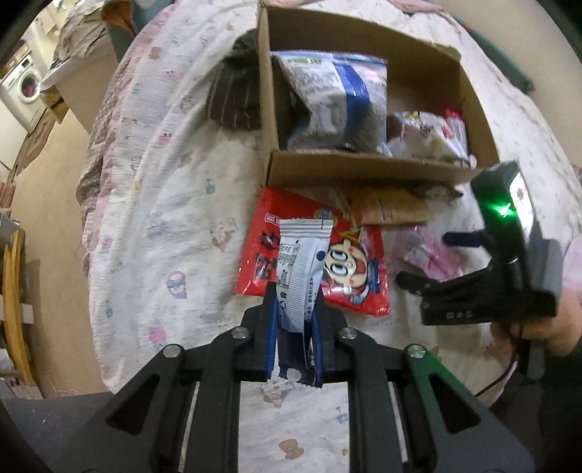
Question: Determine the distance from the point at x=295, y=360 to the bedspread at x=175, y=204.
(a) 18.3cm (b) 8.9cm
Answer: a

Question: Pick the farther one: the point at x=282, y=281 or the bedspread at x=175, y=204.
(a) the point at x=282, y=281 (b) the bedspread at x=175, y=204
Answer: b

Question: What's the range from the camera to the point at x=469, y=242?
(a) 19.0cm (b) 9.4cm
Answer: a

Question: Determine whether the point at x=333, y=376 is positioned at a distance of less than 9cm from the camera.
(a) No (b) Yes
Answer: b

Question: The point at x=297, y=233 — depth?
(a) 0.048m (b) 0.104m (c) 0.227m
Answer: b

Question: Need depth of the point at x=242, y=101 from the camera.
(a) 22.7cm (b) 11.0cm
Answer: a

